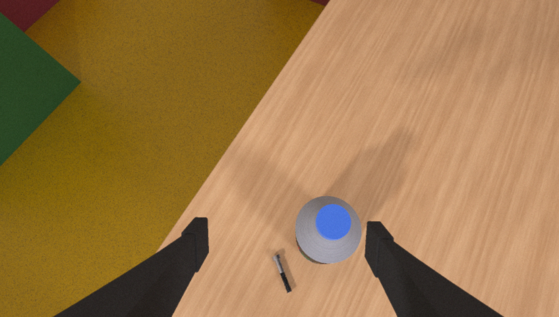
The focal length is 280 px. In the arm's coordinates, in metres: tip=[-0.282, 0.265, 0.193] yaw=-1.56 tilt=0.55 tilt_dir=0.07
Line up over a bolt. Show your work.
Bolt: pixel (281, 271)
Spot straight below the gripper: (293, 256)
Offset right in the image: about -0.015 m
Offset up in the image: about -0.020 m
Image right, in the arm's axes = (cos(yaw), sin(yaw)) = (cos(-1.56), sin(-1.56)) = (0.011, -1.000)
Image up, in the arm's axes = (-sin(yaw), cos(yaw)) = (1.000, 0.011)
Move = offset right * image right + offset up * image up = -0.015 * (0.011, -1.000) + (-0.020) * (1.000, 0.011) = (-0.020, 0.015) m
New position = tip + move = (-0.282, 0.265) + (-0.020, 0.015) = (-0.302, 0.280) m
Length of the move = sqrt((-0.020)^2 + 0.015^2) = 0.025 m
Lined up before the move (within 0.02 m)? 0.025 >= 0.02, so no
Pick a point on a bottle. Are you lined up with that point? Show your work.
Bottle: pixel (329, 228)
Spot straight below the gripper: (293, 256)
Offset right in the image: about 0.033 m
Offset up in the image: about 0.018 m
Image right, in the arm's axes = (cos(yaw), sin(yaw)) = (cos(-1.56), sin(-1.56)) = (0.011, -1.000)
Image up, in the arm's axes = (-sin(yaw), cos(yaw)) = (1.000, 0.011)
Move = offset right * image right + offset up * image up = 0.033 * (0.011, -1.000) + 0.018 * (1.000, 0.011) = (0.018, -0.033) m
New position = tip + move = (-0.282, 0.265) + (0.018, -0.033) = (-0.264, 0.232) m
Length of the move = sqrt(0.018^2 + (-0.033)^2) = 0.038 m
Lined up (within 0.02 m)? 0.038 >= 0.02, so no
